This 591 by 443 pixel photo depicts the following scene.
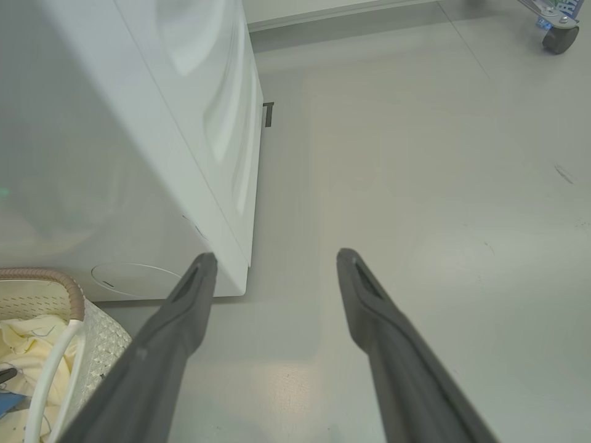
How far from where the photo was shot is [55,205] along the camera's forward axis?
0.213 meters

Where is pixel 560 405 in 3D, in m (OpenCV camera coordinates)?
(0.263, 0.183, 0.307)

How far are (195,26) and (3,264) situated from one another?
31.4 cm

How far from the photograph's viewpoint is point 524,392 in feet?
1.041

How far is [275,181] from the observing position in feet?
1.702

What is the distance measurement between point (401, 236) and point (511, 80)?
0.414 meters

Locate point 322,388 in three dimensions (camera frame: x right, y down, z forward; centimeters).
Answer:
(3.0, 18.3, 33.8)

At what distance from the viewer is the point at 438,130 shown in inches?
21.17

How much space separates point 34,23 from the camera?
113 mm

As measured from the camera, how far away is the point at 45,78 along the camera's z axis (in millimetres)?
132

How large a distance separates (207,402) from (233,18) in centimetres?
49.7

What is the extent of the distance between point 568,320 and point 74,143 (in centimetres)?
49.5

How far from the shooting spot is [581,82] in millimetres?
560

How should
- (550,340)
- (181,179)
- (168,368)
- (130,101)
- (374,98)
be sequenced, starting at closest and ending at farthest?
1. (168,368)
2. (130,101)
3. (181,179)
4. (550,340)
5. (374,98)

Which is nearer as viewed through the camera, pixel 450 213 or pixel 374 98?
pixel 450 213

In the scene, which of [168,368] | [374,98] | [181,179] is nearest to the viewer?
[168,368]

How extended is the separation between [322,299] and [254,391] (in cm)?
13.2

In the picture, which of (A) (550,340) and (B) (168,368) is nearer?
(B) (168,368)

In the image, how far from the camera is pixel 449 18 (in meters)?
0.733

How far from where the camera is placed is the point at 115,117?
0.505 ft

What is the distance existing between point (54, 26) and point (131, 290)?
1.016ft

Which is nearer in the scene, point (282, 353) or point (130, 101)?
point (130, 101)

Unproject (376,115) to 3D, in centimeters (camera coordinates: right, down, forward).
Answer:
(15.0, -19.8, 57.8)
